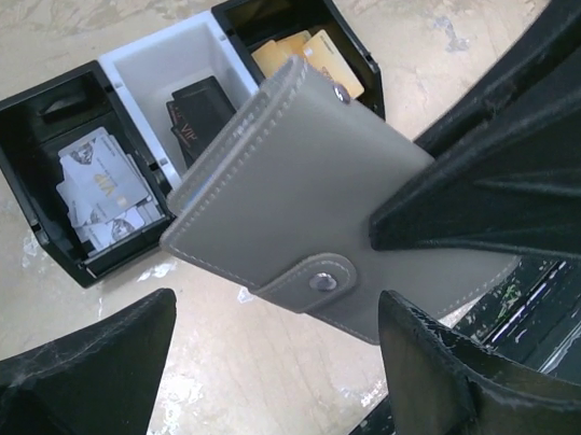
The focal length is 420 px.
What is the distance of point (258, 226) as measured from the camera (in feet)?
0.429

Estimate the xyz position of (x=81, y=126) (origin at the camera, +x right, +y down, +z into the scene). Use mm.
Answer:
(-227, -99, 460)

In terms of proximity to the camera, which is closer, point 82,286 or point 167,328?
point 167,328

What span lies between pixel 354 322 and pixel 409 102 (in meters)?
0.416

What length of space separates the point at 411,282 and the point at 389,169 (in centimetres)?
4.9

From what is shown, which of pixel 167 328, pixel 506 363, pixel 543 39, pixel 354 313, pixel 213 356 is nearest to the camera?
pixel 506 363

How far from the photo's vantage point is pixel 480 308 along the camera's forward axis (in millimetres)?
471

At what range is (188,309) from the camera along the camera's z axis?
1.432 ft

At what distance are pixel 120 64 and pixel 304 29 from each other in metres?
0.219

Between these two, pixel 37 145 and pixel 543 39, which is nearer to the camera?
pixel 543 39

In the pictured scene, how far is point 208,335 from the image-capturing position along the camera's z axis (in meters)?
0.433

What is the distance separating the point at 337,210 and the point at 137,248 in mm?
331

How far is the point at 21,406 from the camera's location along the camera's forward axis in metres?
0.064

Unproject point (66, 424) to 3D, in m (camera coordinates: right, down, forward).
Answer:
(-0.042, 0.039, 0.077)

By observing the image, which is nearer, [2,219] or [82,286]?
[82,286]

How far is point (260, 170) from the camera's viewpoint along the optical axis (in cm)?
11.7

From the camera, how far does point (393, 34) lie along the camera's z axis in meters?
0.539

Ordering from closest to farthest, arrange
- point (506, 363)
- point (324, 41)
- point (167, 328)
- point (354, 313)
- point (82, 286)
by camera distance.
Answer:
point (506, 363) < point (167, 328) < point (354, 313) < point (82, 286) < point (324, 41)

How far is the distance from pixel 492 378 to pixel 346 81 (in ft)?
1.385

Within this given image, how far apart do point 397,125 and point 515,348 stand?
29.2cm

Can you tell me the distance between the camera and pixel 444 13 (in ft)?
1.819

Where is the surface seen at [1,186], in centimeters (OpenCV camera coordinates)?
(-30.5, -3.2, 44.7)

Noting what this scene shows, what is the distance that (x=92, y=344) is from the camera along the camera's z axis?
9.2 cm
